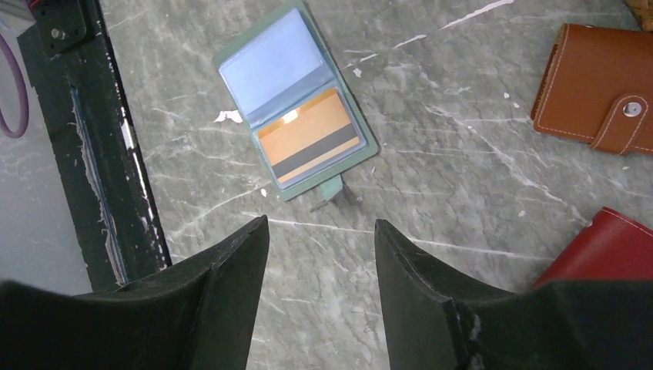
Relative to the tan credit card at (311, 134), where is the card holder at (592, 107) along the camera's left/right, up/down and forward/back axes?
right: 7.8 inches, then up: 0.3 inches, then back: 2.8 inches

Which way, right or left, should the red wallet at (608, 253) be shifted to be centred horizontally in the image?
left

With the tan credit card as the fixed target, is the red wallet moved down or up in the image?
up

